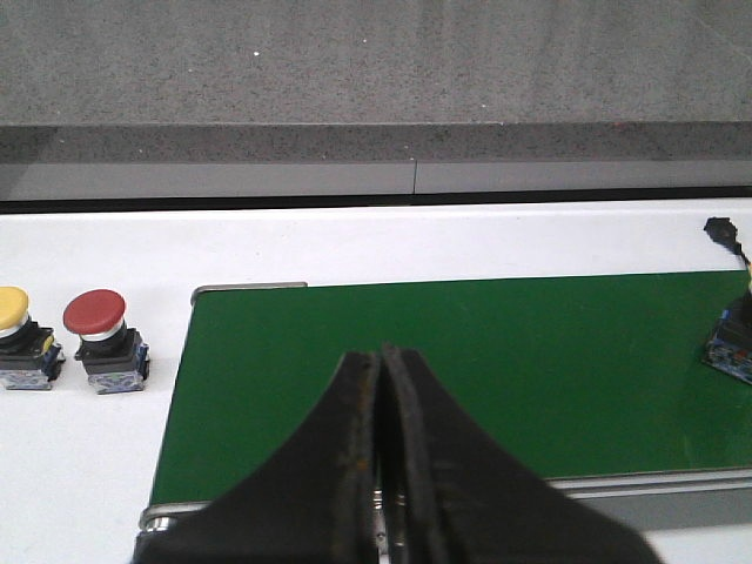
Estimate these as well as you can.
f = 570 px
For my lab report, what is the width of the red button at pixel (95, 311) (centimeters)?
3.7 cm
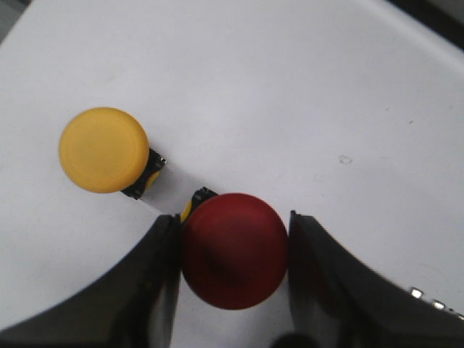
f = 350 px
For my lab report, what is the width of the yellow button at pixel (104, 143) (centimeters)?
3.8 cm
